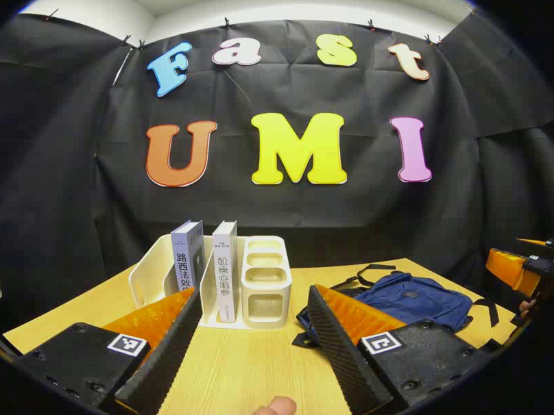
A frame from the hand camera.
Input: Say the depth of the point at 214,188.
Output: 74.9 cm
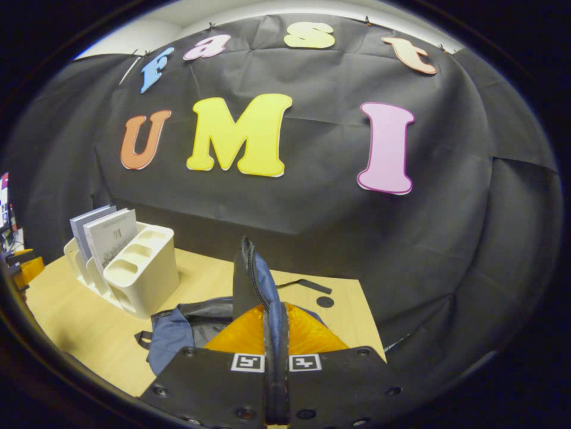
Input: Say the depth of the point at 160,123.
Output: 61.2 cm
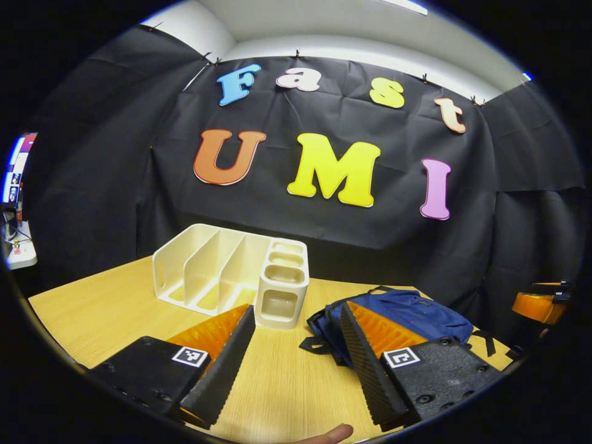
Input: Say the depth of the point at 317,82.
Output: 73.3 cm
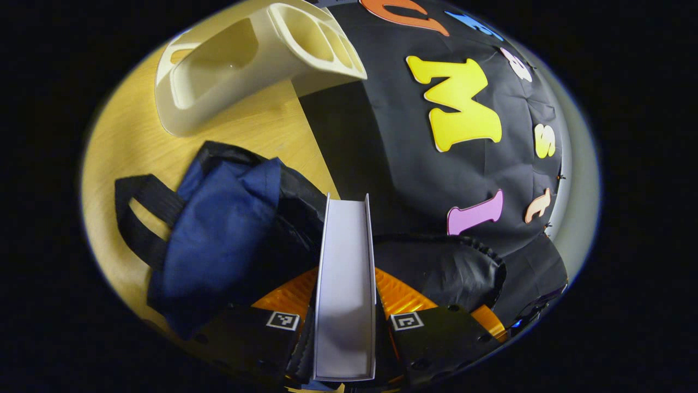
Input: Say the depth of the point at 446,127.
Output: 41.1 cm
